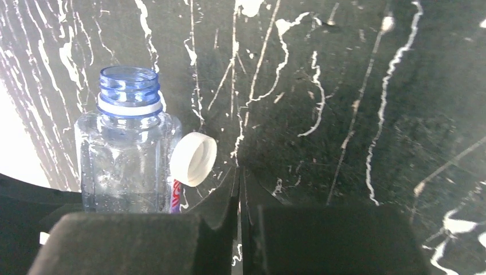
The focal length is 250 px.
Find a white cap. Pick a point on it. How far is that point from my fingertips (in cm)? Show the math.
Where the fingertips would meet: at (240, 171), depth ≈ 14.9 cm
White cap: at (193, 158), depth ≈ 14.0 cm
Ahead = object depth - fingertip depth = 14.0 - 14.9 = -0.9 cm
Right of the fingertips ≈ -2.6 cm
Down from the fingertips ≈ -0.8 cm
Total distance = √(ahead² + right² + down²) = √((-0.9)² + (-2.6)² + (-0.8)²) = 2.9 cm
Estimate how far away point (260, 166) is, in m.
0.145
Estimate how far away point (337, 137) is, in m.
0.111
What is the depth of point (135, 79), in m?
0.122
